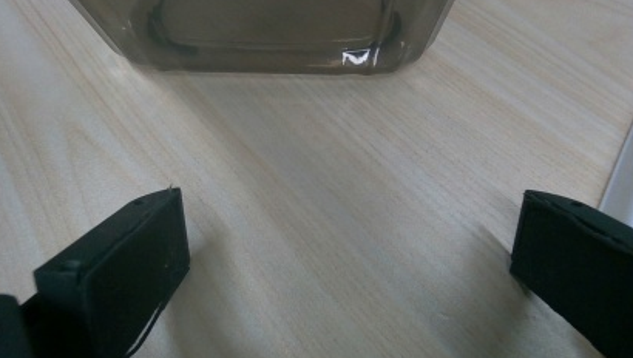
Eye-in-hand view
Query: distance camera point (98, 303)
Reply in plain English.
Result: Seen from the camera, point (98, 303) lies at a depth of 5.4 cm.
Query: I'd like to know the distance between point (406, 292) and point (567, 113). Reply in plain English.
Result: A string stretched from point (406, 292) to point (567, 113) would measure 9.1 cm.
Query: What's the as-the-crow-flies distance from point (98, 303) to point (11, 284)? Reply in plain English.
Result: The segment joining point (98, 303) and point (11, 284) has a length of 6.6 cm.
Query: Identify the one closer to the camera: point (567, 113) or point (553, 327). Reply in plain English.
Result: Of point (567, 113) and point (553, 327), the shallower in depth is point (553, 327).
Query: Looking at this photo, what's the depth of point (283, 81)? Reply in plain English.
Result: In camera coordinates, point (283, 81) has a depth of 12.7 cm.
